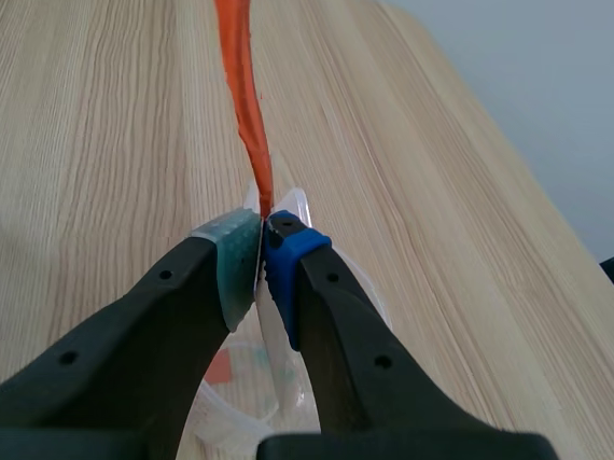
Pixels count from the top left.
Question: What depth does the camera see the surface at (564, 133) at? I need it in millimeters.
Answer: 619 mm

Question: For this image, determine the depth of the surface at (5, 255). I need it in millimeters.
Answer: 235 mm

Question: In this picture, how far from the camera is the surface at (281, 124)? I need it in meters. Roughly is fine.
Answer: 0.39 m

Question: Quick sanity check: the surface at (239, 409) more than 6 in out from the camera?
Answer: yes

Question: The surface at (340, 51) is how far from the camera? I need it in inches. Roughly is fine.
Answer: 20 in

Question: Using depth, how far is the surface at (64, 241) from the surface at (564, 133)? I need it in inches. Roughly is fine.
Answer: 26 in

